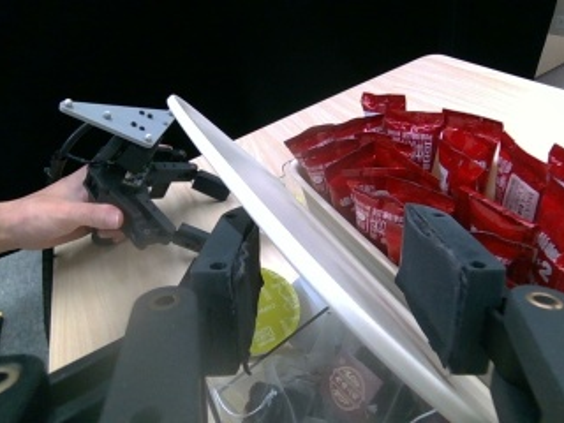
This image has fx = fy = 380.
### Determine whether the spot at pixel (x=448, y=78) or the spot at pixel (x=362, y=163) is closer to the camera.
the spot at pixel (x=362, y=163)

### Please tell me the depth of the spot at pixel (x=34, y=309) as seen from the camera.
approximately 1.465 metres

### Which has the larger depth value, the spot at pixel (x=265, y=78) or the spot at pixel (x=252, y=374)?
the spot at pixel (x=265, y=78)

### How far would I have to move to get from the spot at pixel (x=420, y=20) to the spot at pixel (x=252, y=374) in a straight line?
approximately 1.041 metres

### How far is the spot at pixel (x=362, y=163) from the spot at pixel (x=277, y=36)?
approximately 0.784 metres

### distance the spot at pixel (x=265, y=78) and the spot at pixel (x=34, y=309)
approximately 1.254 metres

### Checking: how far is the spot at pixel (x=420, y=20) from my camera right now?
approximately 0.967 metres

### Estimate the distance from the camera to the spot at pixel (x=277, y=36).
approximately 0.858 metres

